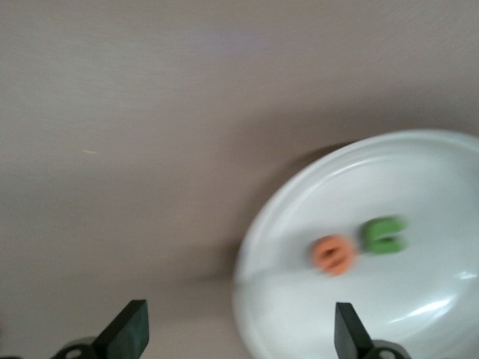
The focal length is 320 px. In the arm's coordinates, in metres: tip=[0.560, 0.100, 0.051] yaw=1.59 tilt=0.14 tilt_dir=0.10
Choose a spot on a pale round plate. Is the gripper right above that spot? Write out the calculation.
Pale round plate: at (444, 298)
Going straight down, the gripper lands at: (246, 276)
Error right in the picture ~ 0.139 m
Error up in the picture ~ -0.033 m
Picture right, in the arm's axes = (cos(yaw), sin(yaw)) = (cos(1.59), sin(1.59)) = (-0.019, 1.000)
Picture up, in the arm's axes = (-sin(yaw), cos(yaw)) = (-1.000, -0.019)
Move = error right * picture right + error up * picture up = 0.139 * (-0.019, 1.000) + (-0.033) * (-1.000, -0.019) = (0.030, 0.140) m
New position = tip + move = (0.560, 0.100) + (0.030, 0.140) = (0.590, 0.240) m
Distance to move = sqrt(0.030**2 + 0.140**2) = 0.143 m
Lined up (within 0.02 m)? 0.143 >= 0.02, so no
